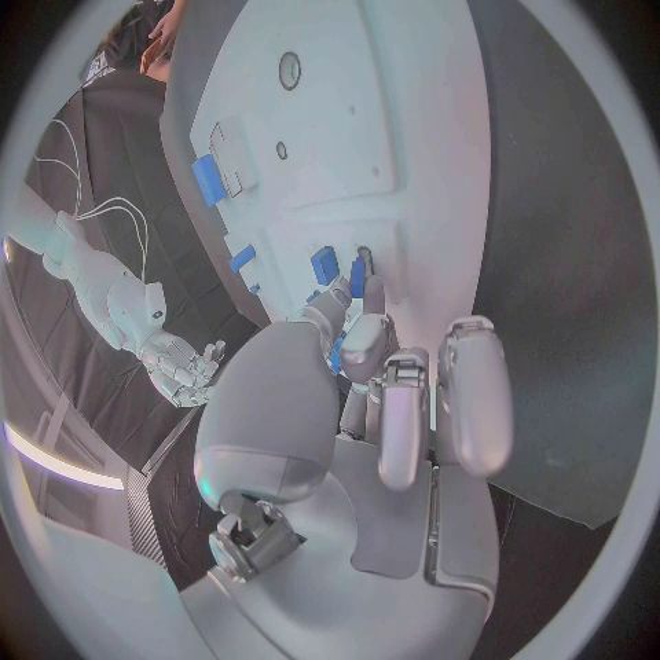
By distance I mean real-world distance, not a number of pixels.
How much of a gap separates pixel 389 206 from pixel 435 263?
40 millimetres

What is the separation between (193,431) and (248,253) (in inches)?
47.92

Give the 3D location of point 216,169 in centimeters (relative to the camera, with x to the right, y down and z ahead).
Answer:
(-16.8, -18.7, 20.1)

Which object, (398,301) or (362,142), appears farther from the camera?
(398,301)

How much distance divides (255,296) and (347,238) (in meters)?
0.36

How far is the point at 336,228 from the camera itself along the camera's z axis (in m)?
0.14

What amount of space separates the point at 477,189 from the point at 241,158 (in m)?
0.20

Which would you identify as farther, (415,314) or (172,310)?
(172,310)

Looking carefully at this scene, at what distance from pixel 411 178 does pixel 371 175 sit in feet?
0.07

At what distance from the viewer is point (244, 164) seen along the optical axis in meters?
0.15

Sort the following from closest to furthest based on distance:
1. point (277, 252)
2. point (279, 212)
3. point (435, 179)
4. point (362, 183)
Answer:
point (435, 179) → point (362, 183) → point (279, 212) → point (277, 252)

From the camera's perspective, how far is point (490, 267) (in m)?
0.09

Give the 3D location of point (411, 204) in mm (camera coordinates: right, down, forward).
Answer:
(45, -59, 93)

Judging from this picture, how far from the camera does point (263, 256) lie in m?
0.23

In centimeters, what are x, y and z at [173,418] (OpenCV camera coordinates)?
(-108.8, 47.7, 94.9)

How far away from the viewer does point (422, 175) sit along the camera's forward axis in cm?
7.9

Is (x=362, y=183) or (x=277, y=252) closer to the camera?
(x=362, y=183)

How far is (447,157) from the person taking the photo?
66mm

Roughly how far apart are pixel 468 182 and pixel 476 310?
0.229 feet

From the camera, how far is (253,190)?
0.603 ft

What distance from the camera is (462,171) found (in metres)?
0.07

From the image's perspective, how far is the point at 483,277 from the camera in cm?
9.2

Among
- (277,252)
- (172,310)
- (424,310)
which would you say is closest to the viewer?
(424,310)
